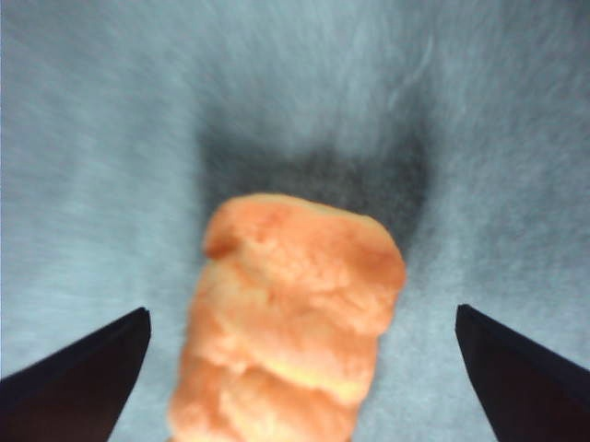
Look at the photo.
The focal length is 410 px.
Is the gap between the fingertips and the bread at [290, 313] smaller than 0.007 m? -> No.
